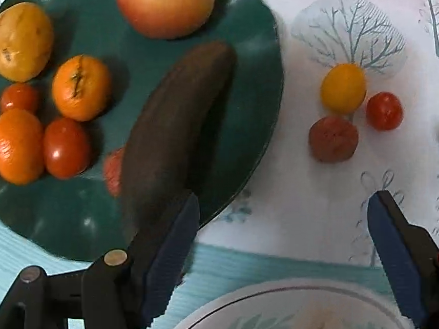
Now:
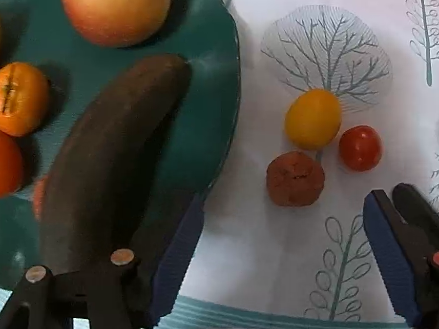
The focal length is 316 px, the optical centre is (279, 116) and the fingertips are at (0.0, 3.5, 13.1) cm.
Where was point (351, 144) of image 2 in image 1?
[377, 107]
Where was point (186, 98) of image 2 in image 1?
[235, 77]
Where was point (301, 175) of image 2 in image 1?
[338, 134]
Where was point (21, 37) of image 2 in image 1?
[72, 37]
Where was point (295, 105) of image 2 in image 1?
[327, 78]
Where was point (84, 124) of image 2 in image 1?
[157, 100]
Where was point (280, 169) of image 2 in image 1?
[320, 131]
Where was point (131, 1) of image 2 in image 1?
out of view
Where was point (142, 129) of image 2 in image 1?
[205, 102]
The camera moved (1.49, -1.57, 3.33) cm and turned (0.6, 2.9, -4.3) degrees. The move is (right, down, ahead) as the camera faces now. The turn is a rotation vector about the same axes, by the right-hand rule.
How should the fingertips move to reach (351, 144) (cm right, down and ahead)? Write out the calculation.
Match in image 1: (377, 107)
Lens distortion: small
Corrected for the turn = (377, 107) rotated by (-0.6, -2.9, 4.3) degrees = (360, 117)
Parallax in y = 117 - 144 = -27 px
Pixels from centre = 117 - 116 = 1 px
Depth = (focal length · move down - pixels from centre · move ahead) / parallax = (316 · (-1.57) - 1 · 3.33) / (-27) = (-496.12 - 3.33) / (-27) = -499.45 / (-27) = 18.5 cm
Right of the camera = (x - centre x) · depth / focal length = (351 - 279) · 18.5 / 316 = 4.2 cm
Down from the camera = (y - centre y) · depth / focal length = (144 - 116) · 18.5 / 316 = 1.6 cm
Offset = (right, down, depth) - fingertips = (4.2, 1.6, 18.5) - (0.0, 3.5, 13.1) = (4.2, -1.9, 5.4) cm
Between the fingers? no
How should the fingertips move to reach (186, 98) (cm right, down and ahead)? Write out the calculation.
Match in image 1: (235, 77)
Lens distortion: small
Corrected for the turn = (235, 77) rotated by (-0.6, -2.9, 4.3) degrees = (222, 76)
Parallax in x = 222 - 186 = 36 px
Pixels from centre = 222 - 279 = -57 px
Depth = (focal length · move right - pixels from centre · move ahead) / parallax = (316 · 1.49 - (-57) · 3.33) / 36 = (470.84 - (-189.81)) / 36 = 660.65 / 36 = 18.4 cm
Right of the camera ≈ -5.6 cm
Down from the camera ≈ -1.1 cm
Offset = (right, down, depth) - fingertips = (-5.6, -1.1, 18.4) - (0.0, 3.5, 13.1) = (-5.6, -4.6, 5.3) cm
Between the fingers? no
